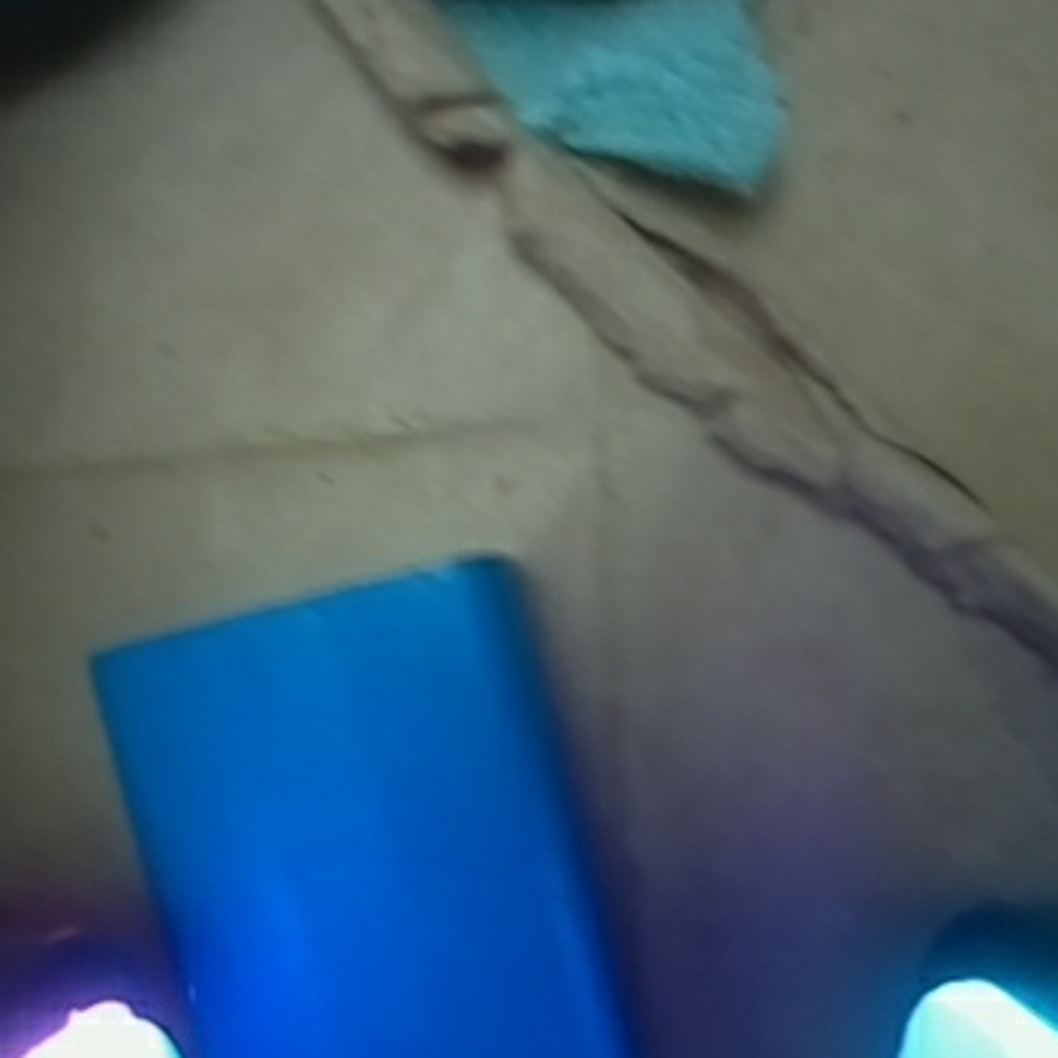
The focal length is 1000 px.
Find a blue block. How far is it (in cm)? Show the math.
Position in the image: (339, 767)
Opposite edges: (204, 1051), (601, 952)
Span in pixels = √((601 − 204)² + (1051 − 952)²) = 409 px
Physical span ≈ 3.5 cm
Depth = focal length × physical span ÷ span in pixels = 1000 × 3.5 ÷ 409 = 8.6 cm
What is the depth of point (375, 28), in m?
0.085
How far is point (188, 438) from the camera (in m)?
0.089
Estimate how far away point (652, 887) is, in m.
0.087
